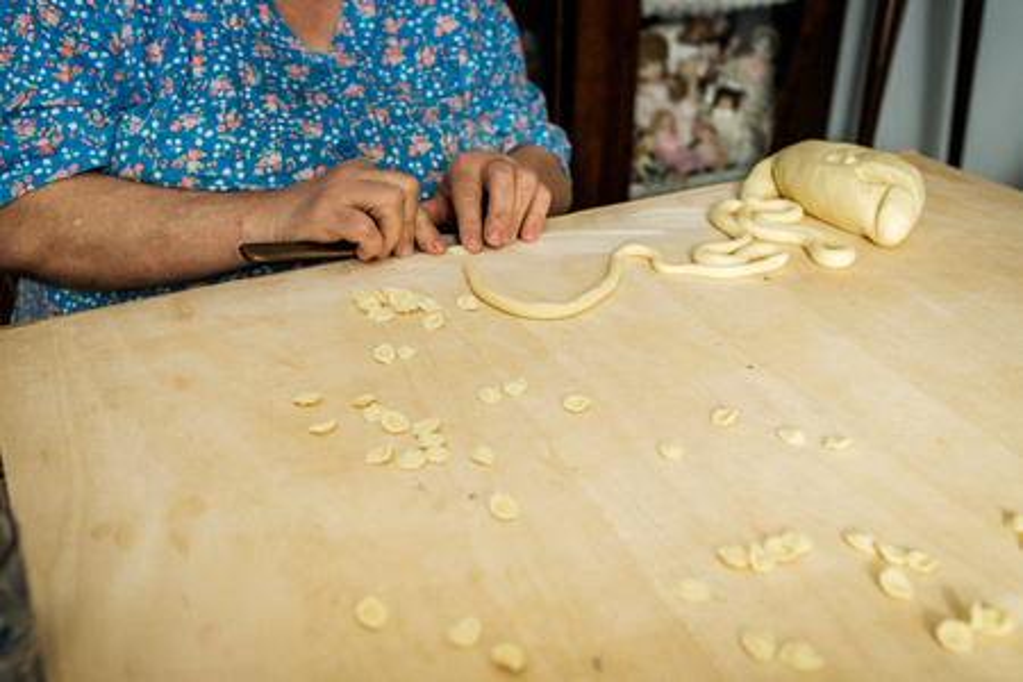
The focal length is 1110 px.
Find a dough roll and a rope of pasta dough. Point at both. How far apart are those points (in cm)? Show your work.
Dough roll: at (844, 187), depth ≈ 114.4 cm
Rope of pasta dough: at (705, 260), depth ≈ 109.1 cm
Gap in the image plane ≈ 17.2 cm
Depth gap = 114.4 - 109.1 = 5.3 cm
Straight-line distance = sqrt(gap in the image plane^2 + depth gap^2) = sqrt(17.2^2 + 5.3^2) = 18.0 cm
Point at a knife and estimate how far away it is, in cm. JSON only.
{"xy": [294, 251], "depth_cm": 107.5}
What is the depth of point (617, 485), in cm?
83.6
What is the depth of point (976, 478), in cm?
84.3
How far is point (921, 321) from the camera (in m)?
1.01
